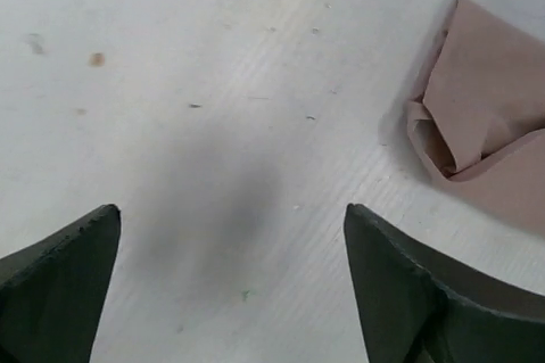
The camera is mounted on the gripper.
1. Quick check: fingertips to the pink cloth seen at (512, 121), along the approach axis, how far? Answer in a sentence.
Measured along the approach axis, the fingertips are short of the pink cloth by 6.3 cm.
2. left or right for the pink cloth
Answer in a sentence.
Compared with the jaws, the pink cloth is off to the right.
